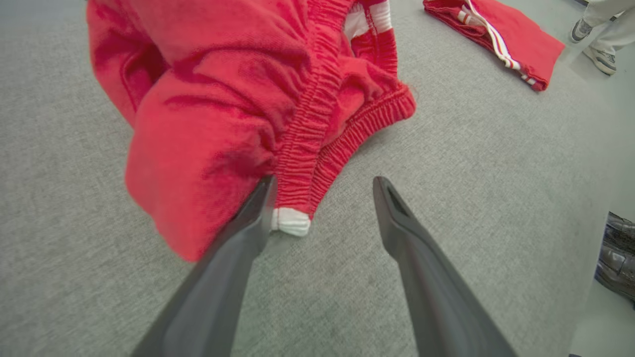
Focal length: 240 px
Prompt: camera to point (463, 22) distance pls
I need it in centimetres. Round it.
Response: 30 centimetres

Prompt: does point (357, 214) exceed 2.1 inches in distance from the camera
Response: yes

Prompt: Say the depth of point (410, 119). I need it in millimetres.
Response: 183 millimetres

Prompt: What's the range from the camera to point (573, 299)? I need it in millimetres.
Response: 145 millimetres

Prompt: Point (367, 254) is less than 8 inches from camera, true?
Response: yes

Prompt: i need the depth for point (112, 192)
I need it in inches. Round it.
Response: 4 inches

